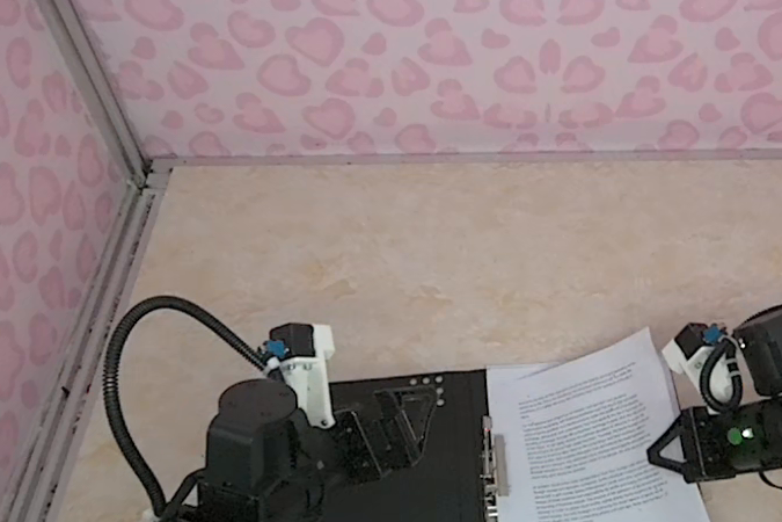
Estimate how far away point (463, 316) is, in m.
1.065
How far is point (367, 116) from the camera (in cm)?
121.3
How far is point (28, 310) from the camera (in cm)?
102.9
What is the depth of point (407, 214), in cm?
118.1
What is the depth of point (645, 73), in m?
1.164
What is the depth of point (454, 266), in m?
1.114
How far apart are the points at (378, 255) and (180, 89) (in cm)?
35.9
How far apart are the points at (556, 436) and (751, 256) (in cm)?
37.1
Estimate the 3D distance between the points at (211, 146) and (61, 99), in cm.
21.5
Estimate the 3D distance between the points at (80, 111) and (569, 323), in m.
0.696
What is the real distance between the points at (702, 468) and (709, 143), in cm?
60.3
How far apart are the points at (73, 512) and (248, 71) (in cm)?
57.4
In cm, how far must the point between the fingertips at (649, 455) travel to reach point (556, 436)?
11.3
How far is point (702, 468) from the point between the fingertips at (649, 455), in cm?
11.3
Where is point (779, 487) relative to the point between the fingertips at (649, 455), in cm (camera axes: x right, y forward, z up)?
9.8, -11.1, -0.1
